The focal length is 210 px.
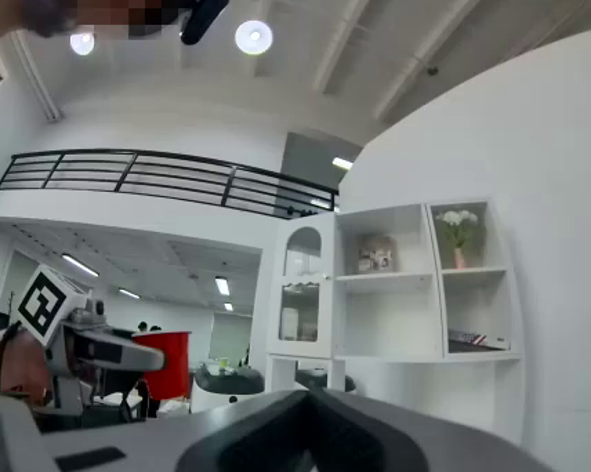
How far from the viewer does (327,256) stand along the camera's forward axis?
87.9 centimetres

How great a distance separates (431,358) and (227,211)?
8.283 feet

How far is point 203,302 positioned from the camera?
16.930 feet

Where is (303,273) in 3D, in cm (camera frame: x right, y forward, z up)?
(3.3, 90.2, -16.6)

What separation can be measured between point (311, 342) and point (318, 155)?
3.895 meters

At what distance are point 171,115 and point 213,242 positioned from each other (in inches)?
108.50

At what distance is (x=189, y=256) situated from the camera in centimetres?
302.3

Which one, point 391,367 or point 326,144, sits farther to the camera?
point 326,144

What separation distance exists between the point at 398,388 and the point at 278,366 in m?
0.953

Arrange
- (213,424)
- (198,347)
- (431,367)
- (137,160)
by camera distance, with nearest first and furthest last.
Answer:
(213,424) → (431,367) → (137,160) → (198,347)

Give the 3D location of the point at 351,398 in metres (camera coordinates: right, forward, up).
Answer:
(0.027, 0.079, -0.078)

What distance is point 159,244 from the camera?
269.1cm

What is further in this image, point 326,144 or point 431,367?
point 326,144

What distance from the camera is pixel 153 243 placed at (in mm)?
2643

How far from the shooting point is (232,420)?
0.060m

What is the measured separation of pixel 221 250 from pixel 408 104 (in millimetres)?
4180

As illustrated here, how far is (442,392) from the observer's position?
758 millimetres

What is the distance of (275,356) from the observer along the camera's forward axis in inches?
30.47

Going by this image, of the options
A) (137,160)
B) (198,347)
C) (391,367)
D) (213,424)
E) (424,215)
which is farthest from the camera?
(198,347)

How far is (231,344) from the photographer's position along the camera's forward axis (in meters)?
5.048

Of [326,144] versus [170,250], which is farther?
[326,144]

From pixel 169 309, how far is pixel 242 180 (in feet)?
14.895

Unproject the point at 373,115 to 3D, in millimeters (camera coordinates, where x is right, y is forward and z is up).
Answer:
(1603, 4160, 2656)
